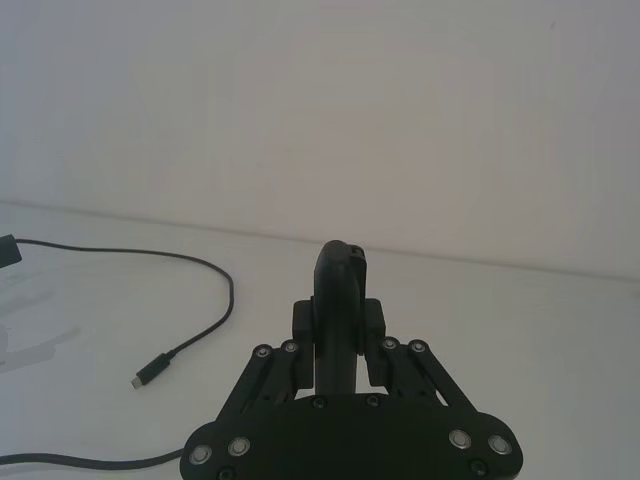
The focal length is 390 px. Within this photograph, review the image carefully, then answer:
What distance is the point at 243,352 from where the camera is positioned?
336 mm

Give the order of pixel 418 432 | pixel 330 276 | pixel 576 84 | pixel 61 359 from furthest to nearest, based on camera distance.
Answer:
pixel 576 84
pixel 61 359
pixel 330 276
pixel 418 432

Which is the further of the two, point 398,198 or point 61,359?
point 398,198

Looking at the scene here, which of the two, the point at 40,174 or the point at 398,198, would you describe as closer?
the point at 398,198

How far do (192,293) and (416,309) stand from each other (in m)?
0.233

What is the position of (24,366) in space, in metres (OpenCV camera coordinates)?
(-0.244, 0.104, 0.319)

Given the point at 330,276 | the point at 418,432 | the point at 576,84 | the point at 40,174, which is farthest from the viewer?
the point at 40,174

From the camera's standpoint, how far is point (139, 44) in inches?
20.18

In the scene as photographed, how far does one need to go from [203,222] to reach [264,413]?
0.532m

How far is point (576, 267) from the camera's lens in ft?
1.633

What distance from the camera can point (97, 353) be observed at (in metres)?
0.333

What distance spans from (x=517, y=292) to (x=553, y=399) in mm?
142

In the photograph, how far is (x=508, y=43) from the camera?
41.4 cm

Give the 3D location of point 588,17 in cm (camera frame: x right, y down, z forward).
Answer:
(26.8, -22.4, 39.1)

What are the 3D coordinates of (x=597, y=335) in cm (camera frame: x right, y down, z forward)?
(26.6, 9.2, 37.5)

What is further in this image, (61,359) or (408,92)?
(408,92)

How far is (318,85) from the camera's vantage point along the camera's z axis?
478mm

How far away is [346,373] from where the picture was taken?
0.165 meters

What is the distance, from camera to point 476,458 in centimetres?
9.6

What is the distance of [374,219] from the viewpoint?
54.1 centimetres

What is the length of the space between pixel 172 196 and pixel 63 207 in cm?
21.8

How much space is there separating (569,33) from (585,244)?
24.8 centimetres

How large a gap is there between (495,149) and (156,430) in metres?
0.446
